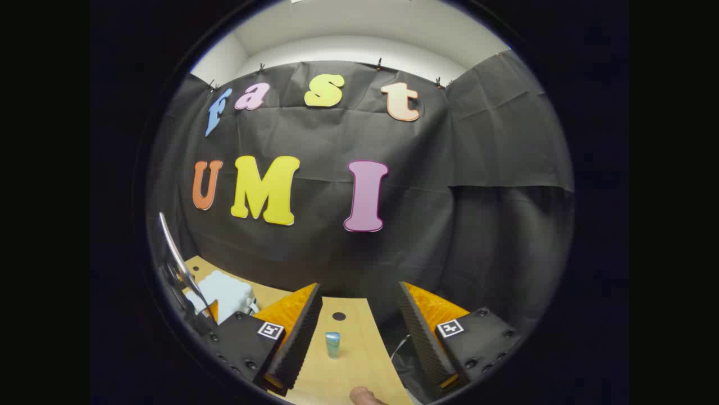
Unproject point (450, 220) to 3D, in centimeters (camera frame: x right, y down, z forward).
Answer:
(44.9, 0.3, 81.3)

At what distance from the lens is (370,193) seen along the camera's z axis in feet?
2.452

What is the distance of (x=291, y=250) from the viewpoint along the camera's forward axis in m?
0.748

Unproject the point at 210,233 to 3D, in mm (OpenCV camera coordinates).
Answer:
(-754, 83, 721)

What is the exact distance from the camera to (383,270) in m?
0.804

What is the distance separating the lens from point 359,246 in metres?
0.775

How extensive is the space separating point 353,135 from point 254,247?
71.4cm

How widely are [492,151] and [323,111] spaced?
76.2 centimetres

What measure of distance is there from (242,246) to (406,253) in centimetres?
76.3

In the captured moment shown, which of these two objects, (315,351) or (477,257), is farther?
(477,257)

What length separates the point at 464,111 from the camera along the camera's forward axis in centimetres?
66.8

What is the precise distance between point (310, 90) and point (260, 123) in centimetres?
30.4

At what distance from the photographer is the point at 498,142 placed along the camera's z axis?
52.5cm

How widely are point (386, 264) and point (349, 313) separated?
0.987 ft

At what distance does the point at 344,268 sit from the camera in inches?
30.74

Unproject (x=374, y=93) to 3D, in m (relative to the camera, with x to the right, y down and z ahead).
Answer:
(0.085, -0.707, 0.711)

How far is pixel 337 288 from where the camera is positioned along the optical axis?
0.792 metres

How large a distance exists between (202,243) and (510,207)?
4.766 feet

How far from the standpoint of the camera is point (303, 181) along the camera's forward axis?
721 millimetres

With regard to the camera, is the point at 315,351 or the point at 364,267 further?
the point at 364,267

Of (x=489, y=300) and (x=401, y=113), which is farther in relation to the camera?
(x=401, y=113)
